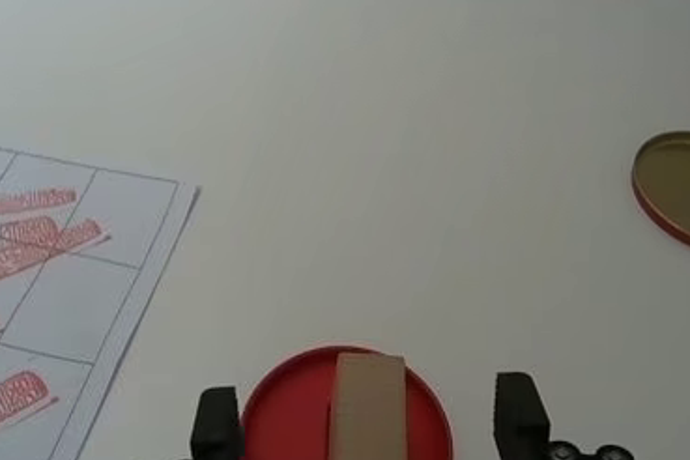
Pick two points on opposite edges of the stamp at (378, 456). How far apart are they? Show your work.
True span ≈ 1.9 cm
Edges: (329, 453), (406, 458)
Apparent span = √((406 - 329)² + (458 - 453)²) = 77 px
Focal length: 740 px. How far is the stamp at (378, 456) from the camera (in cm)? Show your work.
Depth = focal length × true span / apparent span = 740 × 1.9 / 77 = 18.3 cm
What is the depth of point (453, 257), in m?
0.28
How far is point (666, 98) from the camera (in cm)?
35.2
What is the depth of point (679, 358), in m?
0.26
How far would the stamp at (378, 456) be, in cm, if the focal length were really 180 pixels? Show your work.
Depth = focal length × true span / apparent span = 180 × 1.9 / 77 = 4.4 cm
